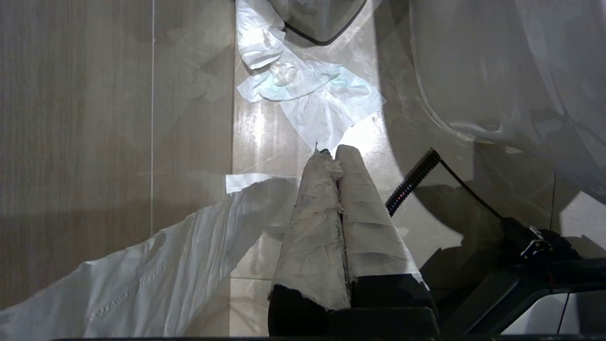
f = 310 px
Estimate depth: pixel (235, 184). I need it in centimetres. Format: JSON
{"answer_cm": 60.6}
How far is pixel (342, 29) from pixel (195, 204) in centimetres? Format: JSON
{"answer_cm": 42.3}
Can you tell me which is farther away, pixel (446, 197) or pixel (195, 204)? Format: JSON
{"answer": "pixel (446, 197)"}
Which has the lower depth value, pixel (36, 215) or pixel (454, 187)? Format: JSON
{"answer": "pixel (36, 215)"}
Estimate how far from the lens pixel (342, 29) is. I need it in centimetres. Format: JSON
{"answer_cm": 60.5}
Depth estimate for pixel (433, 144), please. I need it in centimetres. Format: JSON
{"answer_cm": 62.7}
